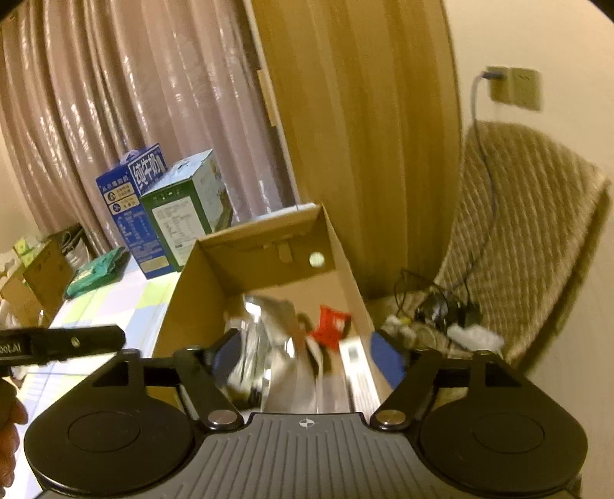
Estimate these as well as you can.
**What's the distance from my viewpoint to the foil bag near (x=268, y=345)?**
0.311 m

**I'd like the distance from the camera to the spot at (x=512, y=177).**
0.477 m

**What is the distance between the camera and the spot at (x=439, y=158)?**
0.735 m

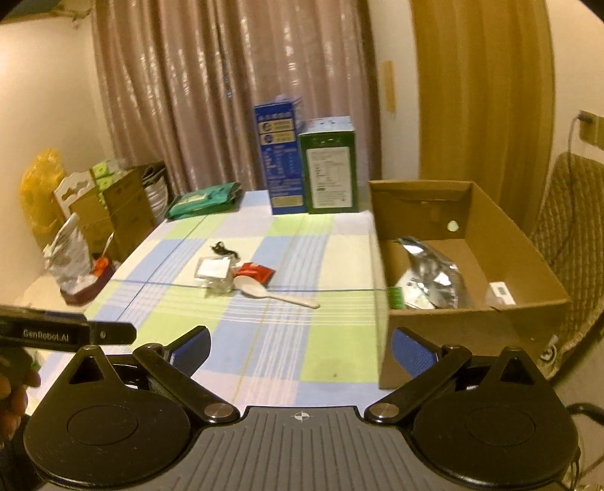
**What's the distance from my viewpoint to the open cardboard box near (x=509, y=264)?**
0.339 m

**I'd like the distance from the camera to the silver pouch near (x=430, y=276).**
0.366 m

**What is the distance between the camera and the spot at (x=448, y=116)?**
0.649 m

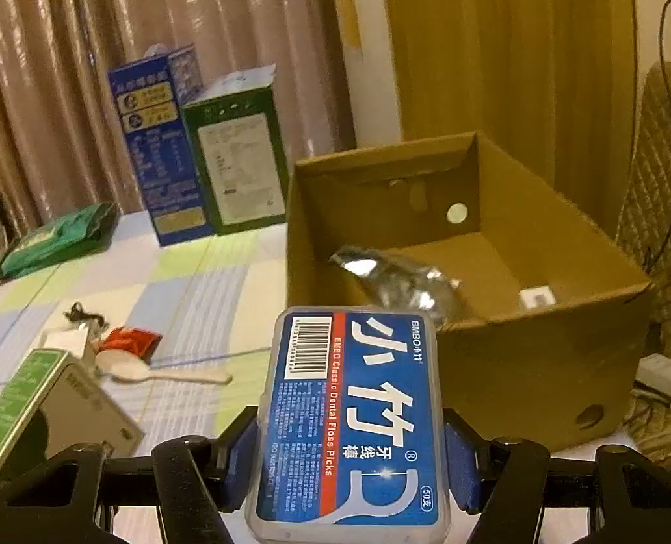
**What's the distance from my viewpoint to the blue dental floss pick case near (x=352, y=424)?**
0.125 m

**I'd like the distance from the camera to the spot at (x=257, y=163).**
0.659 m

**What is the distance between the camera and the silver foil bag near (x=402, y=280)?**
0.396 m

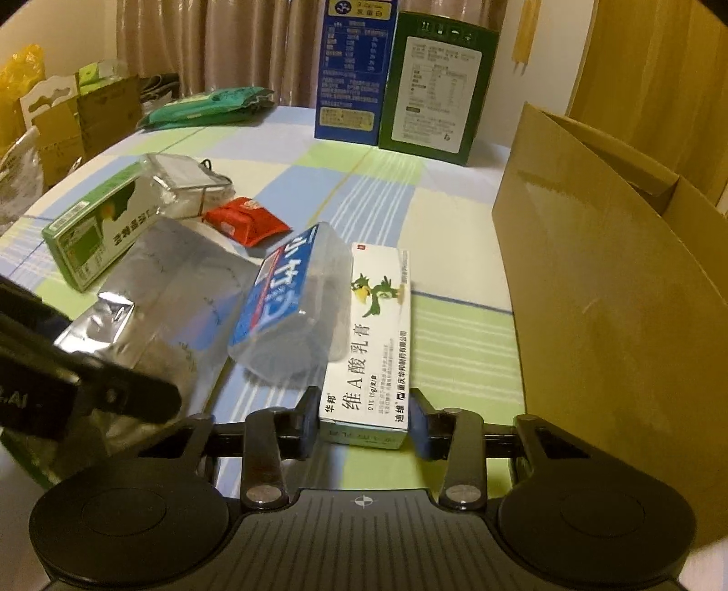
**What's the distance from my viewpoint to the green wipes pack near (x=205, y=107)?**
0.439 m

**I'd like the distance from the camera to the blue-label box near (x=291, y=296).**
0.154 m

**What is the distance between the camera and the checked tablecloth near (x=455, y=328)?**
0.221 m

